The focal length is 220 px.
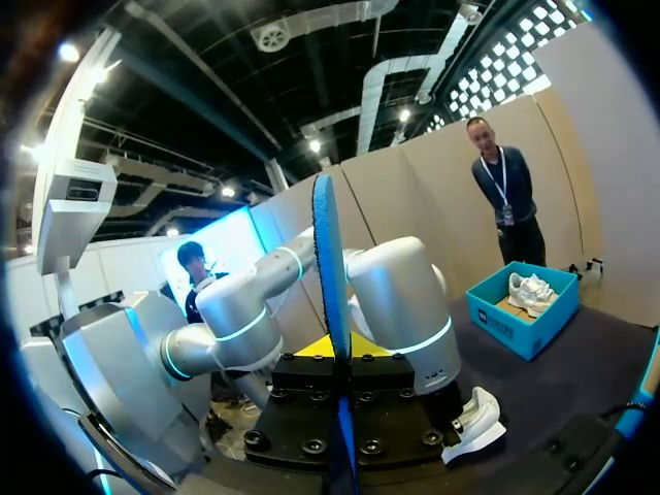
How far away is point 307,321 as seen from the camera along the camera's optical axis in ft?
7.076

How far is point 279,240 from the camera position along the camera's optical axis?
2.062 m

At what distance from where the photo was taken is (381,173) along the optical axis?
6.241ft

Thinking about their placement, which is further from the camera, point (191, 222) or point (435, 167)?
point (191, 222)

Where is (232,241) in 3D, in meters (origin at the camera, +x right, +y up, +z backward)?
(-0.953, 0.100, -1.675)

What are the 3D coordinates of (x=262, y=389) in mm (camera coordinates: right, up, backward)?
(-562, -931, -1201)

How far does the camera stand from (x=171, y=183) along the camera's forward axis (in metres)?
3.635

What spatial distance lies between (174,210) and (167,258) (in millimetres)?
4097

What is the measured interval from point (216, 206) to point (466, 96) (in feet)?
23.109

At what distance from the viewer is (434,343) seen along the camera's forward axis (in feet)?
0.677

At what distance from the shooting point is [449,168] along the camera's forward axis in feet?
5.848

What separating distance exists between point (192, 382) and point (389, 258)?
0.548 metres

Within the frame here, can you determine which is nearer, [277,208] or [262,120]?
[277,208]

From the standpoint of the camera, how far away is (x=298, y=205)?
77.53 inches

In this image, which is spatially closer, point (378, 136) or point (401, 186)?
point (401, 186)

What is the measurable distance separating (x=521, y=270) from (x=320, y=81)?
15.550 ft

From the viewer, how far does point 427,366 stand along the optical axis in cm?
20.6
